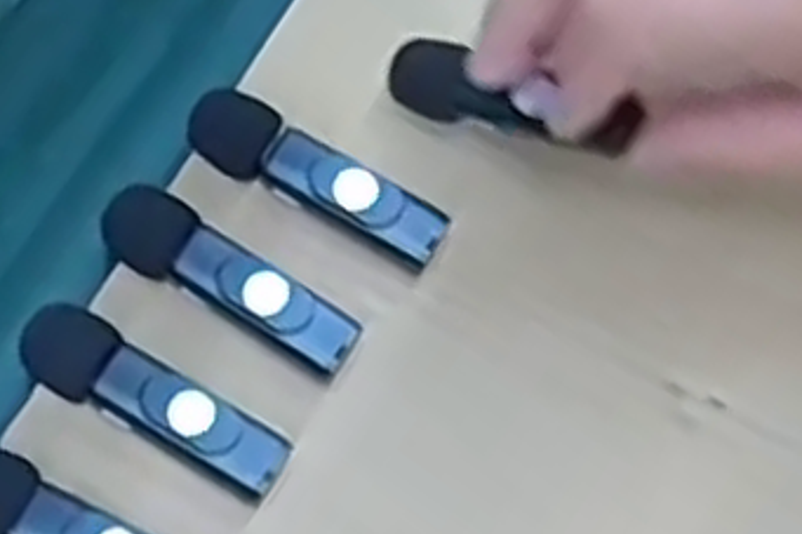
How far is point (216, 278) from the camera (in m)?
0.337
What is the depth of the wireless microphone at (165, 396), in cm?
33.1
